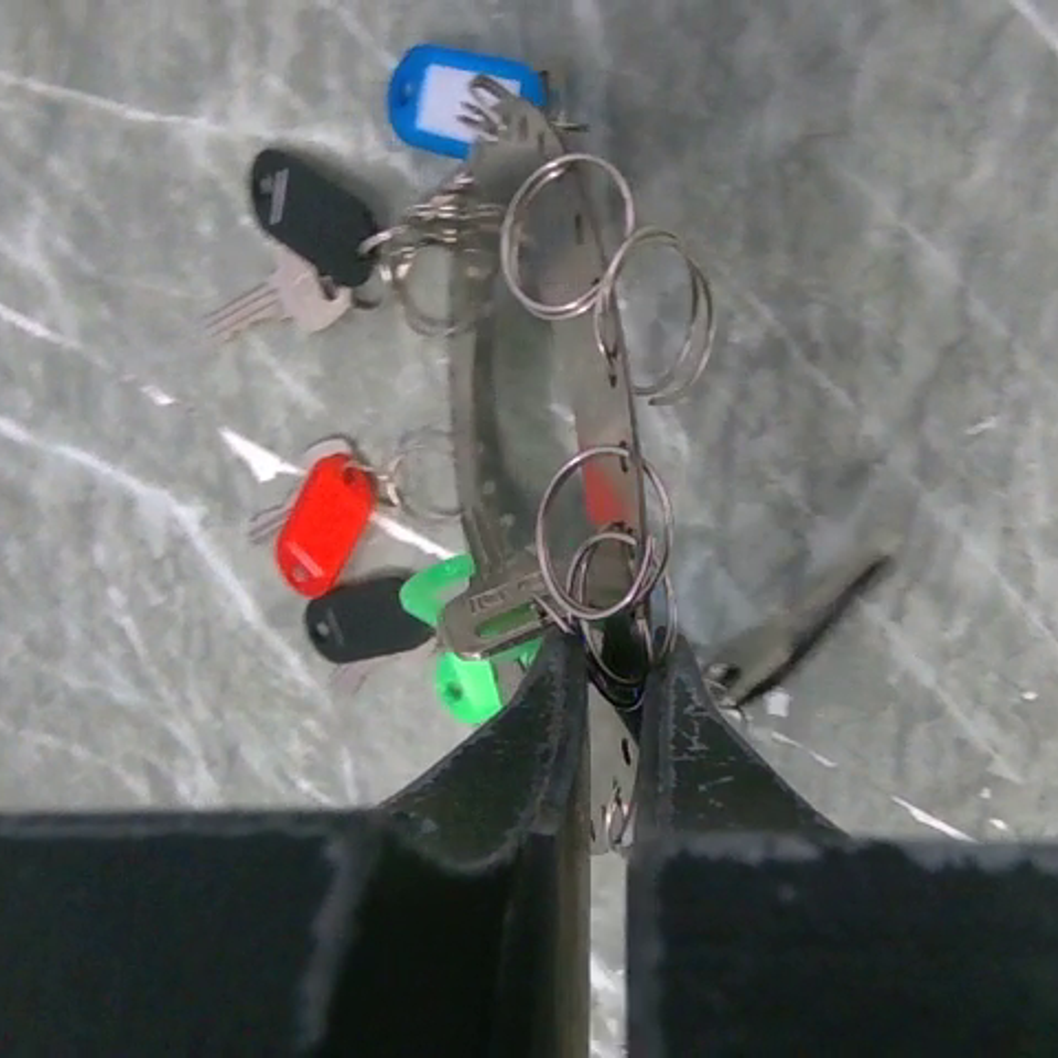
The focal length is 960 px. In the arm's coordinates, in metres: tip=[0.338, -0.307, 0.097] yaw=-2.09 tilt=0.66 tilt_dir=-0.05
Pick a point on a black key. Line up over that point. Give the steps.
Black key: pixel (320, 221)
Spot straight below the gripper: (767, 508)
Gap right in the image ≈ -0.114 m
Gap up in the image ≈ 0.064 m
Image right, in the arm's axes = (cos(yaw), sin(yaw)) = (cos(-2.09), sin(-2.09)) = (-0.496, -0.868)
Image up, in the arm's axes = (-sin(yaw), cos(yaw)) = (0.868, -0.496)
Move = gap right * image right + gap up * image up = -0.114 * (-0.496, -0.868) + 0.064 * (0.868, -0.496) = (0.112, 0.067) m
New position = tip + move = (0.338, -0.307) + (0.112, 0.067) = (0.450, -0.240) m
Distance to move = sqrt(0.112^2 + 0.067^2) = 0.131 m
Lined up to begin with (within 0.02 m)? 0.131 >= 0.02, so no
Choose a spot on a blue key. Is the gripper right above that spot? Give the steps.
Blue key: pixel (430, 78)
Spot straight below the gripper: (767, 508)
Gap right in the image ≈ -0.076 m
Gap up in the image ≈ 0.094 m
Image right, in the arm's axes = (cos(yaw), sin(yaw)) = (cos(-2.09), sin(-2.09)) = (-0.496, -0.868)
Image up, in the arm's axes = (-sin(yaw), cos(yaw)) = (0.868, -0.496)
Move = gap right * image right + gap up * image up = -0.076 * (-0.496, -0.868) + 0.094 * (0.868, -0.496) = (0.119, 0.019) m
New position = tip + move = (0.338, -0.307) + (0.119, 0.019) = (0.457, -0.288) m
Distance to move = sqrt(0.119^2 + 0.019^2) = 0.121 m
Lined up (within 0.02 m)? 0.121 >= 0.02, so no
